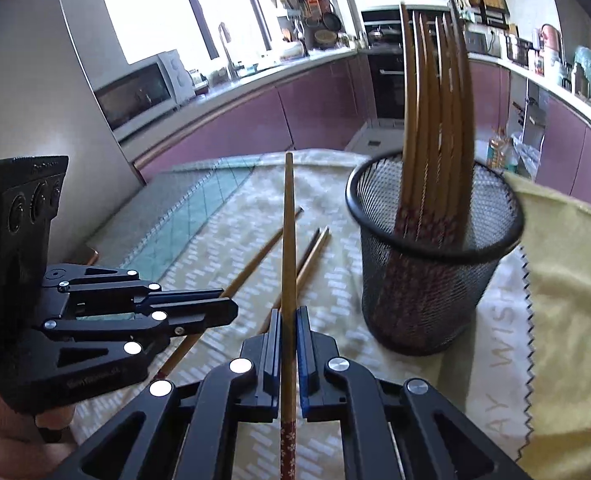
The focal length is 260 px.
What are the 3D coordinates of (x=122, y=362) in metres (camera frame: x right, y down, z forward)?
(-0.070, 0.049, 0.078)

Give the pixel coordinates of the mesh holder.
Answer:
(434, 281)

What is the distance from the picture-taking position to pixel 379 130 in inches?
85.04

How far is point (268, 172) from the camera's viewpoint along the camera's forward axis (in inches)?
13.83

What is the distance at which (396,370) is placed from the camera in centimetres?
13.4

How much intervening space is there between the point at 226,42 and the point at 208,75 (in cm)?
23.1

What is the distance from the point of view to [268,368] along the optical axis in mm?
78

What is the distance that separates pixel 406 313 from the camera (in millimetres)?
117

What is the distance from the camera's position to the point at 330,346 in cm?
9.2

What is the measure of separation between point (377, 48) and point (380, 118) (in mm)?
692

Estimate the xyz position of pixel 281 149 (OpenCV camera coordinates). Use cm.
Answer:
(-6.2, -40.9, 110.4)

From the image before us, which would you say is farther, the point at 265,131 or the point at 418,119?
the point at 265,131

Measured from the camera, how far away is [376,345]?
151 mm

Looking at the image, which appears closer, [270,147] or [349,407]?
[349,407]

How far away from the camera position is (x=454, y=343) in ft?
0.444

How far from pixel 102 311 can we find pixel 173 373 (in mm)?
78

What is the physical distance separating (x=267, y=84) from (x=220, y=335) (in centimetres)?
104.6
